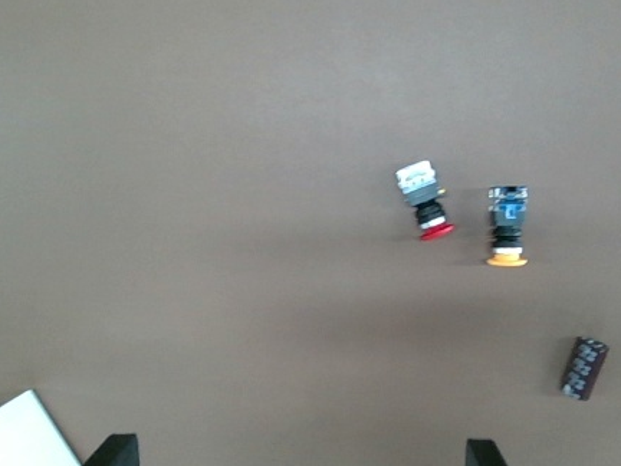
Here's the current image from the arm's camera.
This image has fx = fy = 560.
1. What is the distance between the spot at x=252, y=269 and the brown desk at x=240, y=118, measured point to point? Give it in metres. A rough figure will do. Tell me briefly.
Looks like 0.16 m.
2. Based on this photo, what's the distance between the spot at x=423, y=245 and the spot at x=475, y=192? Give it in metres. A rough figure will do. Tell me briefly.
Roughly 0.08 m.
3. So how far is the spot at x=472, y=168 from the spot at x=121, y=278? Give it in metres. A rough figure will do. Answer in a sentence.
It's about 0.41 m.
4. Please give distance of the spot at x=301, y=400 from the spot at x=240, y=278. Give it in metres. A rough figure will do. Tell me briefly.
Roughly 0.16 m in a straight line.
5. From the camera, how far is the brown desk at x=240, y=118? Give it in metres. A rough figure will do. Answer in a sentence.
That's 0.60 m.
